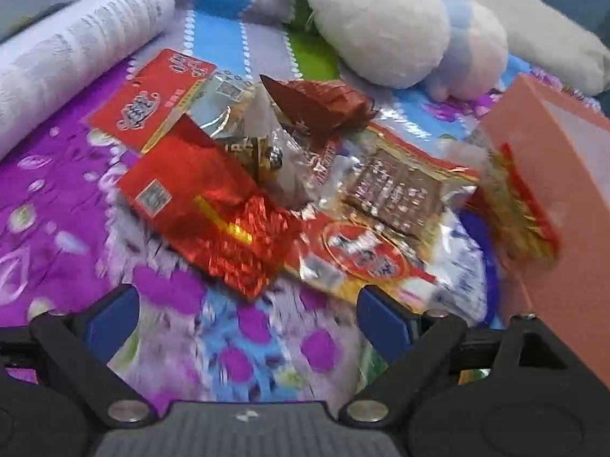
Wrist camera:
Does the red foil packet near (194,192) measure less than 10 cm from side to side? Yes.
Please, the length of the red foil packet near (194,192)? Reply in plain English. My estimate is 9.6 cm.
